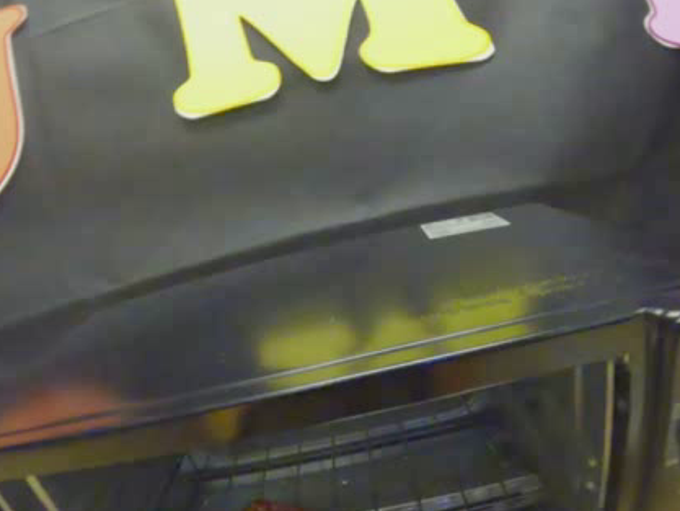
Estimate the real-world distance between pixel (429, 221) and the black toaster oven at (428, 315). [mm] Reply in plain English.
Around 402 mm.
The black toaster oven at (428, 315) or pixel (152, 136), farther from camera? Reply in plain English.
My answer is pixel (152, 136).
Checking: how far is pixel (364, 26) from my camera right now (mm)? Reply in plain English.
Around 569 mm.
